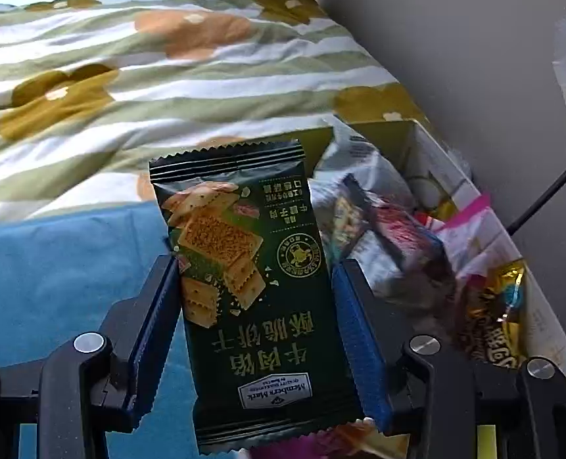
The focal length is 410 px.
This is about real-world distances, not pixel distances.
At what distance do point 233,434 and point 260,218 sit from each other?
0.219 feet

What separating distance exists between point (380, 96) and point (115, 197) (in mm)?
679

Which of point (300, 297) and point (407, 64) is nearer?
point (300, 297)

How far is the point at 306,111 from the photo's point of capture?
2.920 ft

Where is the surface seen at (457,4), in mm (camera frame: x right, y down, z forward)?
(436, -524, 804)

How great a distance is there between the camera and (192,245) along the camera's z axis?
4.69 inches

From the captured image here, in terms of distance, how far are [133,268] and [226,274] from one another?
30.9 centimetres

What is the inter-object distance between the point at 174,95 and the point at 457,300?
2.418 ft

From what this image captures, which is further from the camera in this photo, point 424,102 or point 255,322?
point 424,102

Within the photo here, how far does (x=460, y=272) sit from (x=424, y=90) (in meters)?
0.871

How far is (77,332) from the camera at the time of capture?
0.343 metres

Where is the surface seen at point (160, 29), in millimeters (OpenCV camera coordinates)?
(-309, -501, 901)

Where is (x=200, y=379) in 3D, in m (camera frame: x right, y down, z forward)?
(-0.024, 0.045, 0.113)

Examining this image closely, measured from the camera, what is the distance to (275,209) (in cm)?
12.4

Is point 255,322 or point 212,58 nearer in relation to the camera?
point 255,322

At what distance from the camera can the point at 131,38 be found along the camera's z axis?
0.870m

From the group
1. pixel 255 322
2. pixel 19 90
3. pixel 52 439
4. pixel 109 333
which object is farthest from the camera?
pixel 19 90

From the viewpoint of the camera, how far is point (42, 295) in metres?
0.354

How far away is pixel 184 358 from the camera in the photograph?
35.3cm

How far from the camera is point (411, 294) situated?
244mm

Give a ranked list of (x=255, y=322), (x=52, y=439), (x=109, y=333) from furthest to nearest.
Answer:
(x=255, y=322) > (x=109, y=333) > (x=52, y=439)

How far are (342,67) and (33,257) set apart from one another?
2.927ft

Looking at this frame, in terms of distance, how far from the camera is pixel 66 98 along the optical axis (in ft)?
2.427
